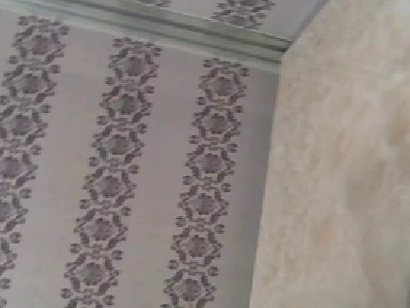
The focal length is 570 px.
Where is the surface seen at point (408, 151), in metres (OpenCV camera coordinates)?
(0.144, -0.002, 0.403)

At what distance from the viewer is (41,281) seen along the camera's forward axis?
74.0cm

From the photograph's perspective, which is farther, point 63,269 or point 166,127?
point 166,127

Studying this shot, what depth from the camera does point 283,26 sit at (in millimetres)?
812

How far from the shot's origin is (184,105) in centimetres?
83.1

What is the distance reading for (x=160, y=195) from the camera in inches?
31.33

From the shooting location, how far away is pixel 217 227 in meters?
0.800

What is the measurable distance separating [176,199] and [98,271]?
0.143 metres

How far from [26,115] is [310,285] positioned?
0.459m

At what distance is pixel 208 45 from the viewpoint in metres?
0.845

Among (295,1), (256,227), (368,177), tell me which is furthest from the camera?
(256,227)

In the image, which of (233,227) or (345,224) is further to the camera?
(233,227)

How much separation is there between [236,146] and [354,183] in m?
0.361

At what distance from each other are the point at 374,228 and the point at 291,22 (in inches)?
17.08

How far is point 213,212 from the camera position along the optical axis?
80.3 centimetres

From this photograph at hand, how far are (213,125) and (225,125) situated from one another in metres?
0.019

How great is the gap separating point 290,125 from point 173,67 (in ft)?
0.734

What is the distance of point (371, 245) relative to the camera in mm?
429

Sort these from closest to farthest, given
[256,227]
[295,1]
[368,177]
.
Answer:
[368,177], [295,1], [256,227]

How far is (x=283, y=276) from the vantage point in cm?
61.9

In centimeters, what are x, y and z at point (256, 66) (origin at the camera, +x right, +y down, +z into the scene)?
(7.8, -13.2, 86.2)

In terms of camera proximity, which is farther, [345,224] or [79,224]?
[79,224]

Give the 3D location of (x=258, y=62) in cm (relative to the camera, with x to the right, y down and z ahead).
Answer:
(8.0, -13.6, 85.9)
